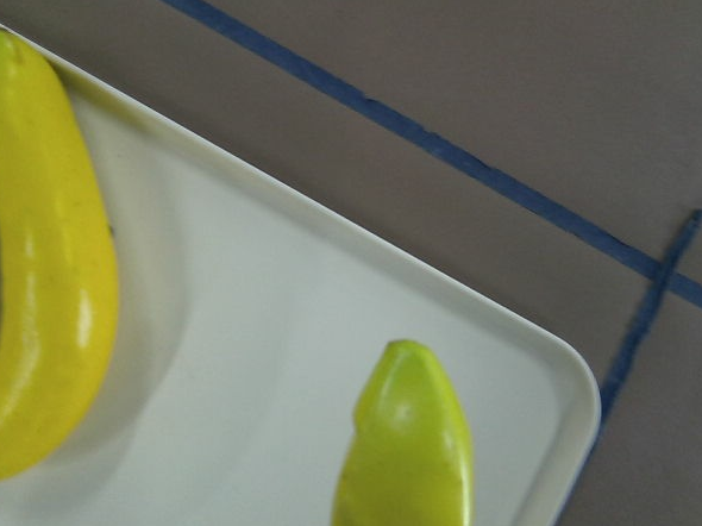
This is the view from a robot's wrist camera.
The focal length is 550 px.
- Seen from the camera, which is farther off, the point at <635, 293> or the point at <22, 371>?
= point at <635, 293>
- distance camera the point at <618, 405>
I need it in metres. Round it. Leave out the unit.
= 0.24
- Need depth of the point at <151, 201> from the camera. I need it in metres. Round it. Leave out the unit.
= 0.24
- What is the depth value of the point at <81, 426>, in metres? Round it. Leave out the unit.
= 0.24
- Quick one: depth of the point at <646, 210>, in metres? Round it. Leave out the unit.
= 0.25
- the depth at the point at <94, 48>, in metres? Round it. Leave out the unit.
= 0.25
- how far the point at <635, 293> from the point at <618, 405>
I need it in metres. Round it. Leave out the unit.
= 0.05
